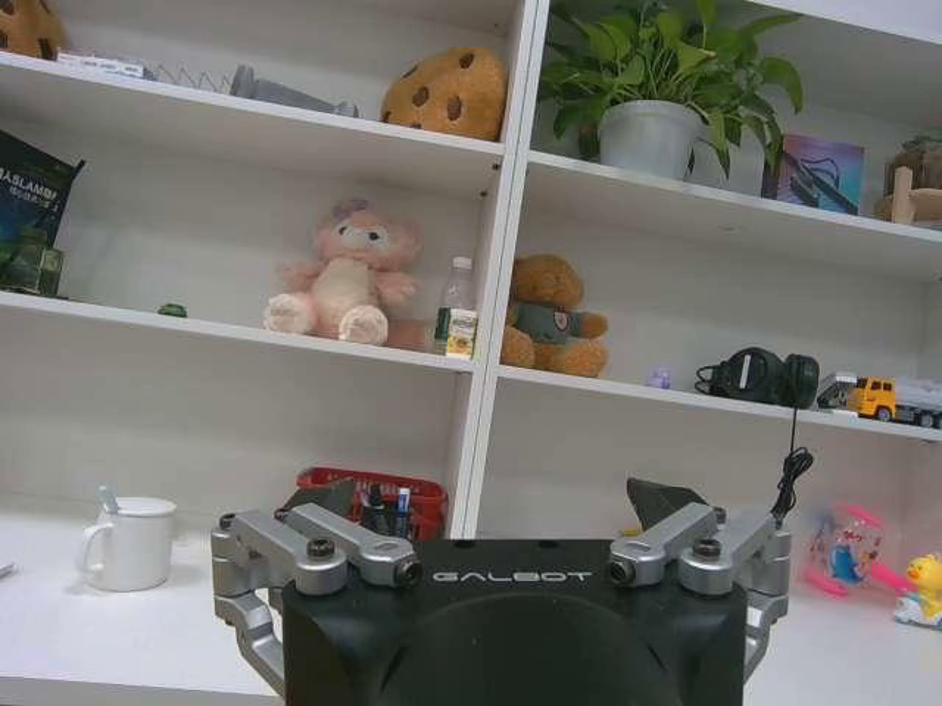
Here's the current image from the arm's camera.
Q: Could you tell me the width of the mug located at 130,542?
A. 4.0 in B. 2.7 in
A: A. 4.0 in
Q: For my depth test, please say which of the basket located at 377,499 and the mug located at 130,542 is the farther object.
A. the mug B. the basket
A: B. the basket
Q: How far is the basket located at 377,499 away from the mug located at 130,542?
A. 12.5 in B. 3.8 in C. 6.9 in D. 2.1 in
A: A. 12.5 in
